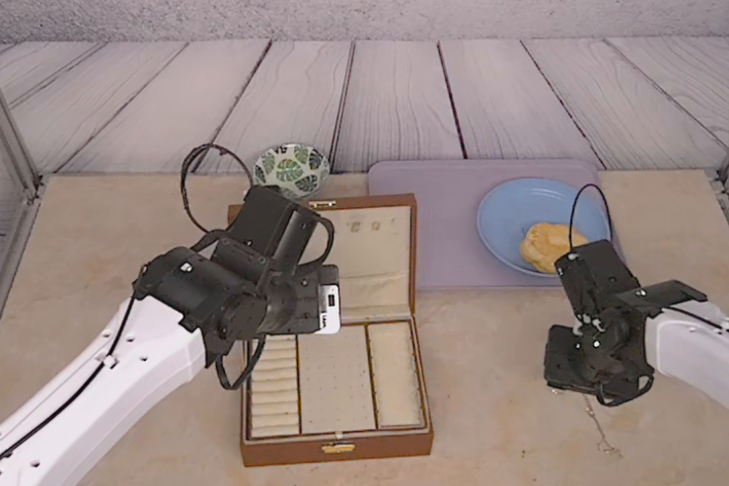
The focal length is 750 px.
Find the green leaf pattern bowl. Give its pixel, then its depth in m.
(298, 168), 1.217 m
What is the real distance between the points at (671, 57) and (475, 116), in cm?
29.6
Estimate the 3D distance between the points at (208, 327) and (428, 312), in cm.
57.6
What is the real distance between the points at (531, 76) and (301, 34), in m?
0.35
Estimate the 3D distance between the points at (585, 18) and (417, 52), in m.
0.24
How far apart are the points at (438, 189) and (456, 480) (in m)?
0.49
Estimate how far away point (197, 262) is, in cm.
57.1
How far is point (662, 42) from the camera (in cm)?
108.3
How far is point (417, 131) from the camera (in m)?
1.21
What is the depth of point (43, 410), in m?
0.47
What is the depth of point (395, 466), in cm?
91.0
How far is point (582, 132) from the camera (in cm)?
121.0
